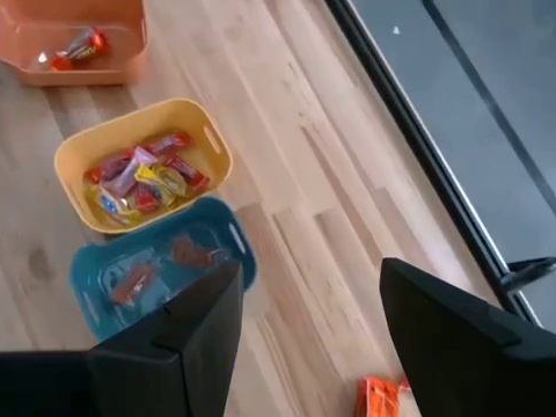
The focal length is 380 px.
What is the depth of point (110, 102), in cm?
43.9
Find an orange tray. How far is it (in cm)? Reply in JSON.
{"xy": [28, 28], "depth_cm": 43.3}
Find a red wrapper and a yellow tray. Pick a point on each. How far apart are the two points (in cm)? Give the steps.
Red wrapper: pixel (196, 178), depth ≈ 41.8 cm
Yellow tray: pixel (177, 115), depth ≈ 41.2 cm
Difference across the image ≈ 7.2 cm
Depth difference = 41.8 - 41.2 = 0.6 cm
Distance = √(difference across the image² + depth difference²) = √(7.2² + 0.6²) = 7.2 cm
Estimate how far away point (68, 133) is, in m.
0.416
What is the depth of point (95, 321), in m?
0.327
